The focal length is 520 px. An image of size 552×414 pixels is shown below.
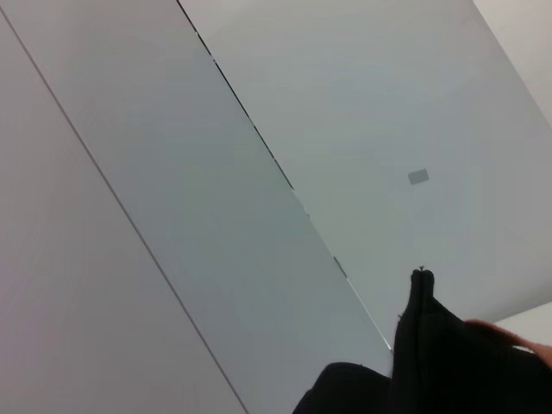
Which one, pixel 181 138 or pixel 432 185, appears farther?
pixel 432 185

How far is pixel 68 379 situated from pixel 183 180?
1.094 ft

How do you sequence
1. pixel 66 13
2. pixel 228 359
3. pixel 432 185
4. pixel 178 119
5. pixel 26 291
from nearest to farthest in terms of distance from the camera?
pixel 26 291, pixel 228 359, pixel 66 13, pixel 178 119, pixel 432 185

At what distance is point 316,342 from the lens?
80.1 centimetres

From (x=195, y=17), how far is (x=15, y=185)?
0.583 meters

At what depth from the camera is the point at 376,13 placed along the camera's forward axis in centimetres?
86.1

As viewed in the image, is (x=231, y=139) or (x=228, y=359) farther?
(x=231, y=139)

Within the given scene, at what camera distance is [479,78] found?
2.714ft

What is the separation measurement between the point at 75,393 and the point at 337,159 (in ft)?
1.997

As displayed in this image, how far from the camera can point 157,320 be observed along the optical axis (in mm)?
571

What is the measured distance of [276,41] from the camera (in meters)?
0.930

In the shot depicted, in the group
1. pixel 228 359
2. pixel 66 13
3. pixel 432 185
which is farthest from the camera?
pixel 432 185

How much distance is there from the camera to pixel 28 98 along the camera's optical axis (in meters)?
0.582

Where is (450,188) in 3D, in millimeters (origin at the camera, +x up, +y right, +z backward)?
(35, 299, -874)

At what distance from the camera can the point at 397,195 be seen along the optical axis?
2.980ft

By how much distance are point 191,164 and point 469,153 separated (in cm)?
44.5

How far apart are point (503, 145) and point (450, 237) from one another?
171mm

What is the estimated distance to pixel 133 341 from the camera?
53.3 centimetres

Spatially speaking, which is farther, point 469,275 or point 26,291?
point 469,275

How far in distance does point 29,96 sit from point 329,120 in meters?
0.502

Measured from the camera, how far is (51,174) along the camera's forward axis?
55.5 cm

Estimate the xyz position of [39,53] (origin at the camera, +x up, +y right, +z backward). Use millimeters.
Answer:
(186, -275, -632)

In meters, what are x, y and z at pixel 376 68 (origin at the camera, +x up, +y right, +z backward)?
(0.235, 0.177, -0.878)
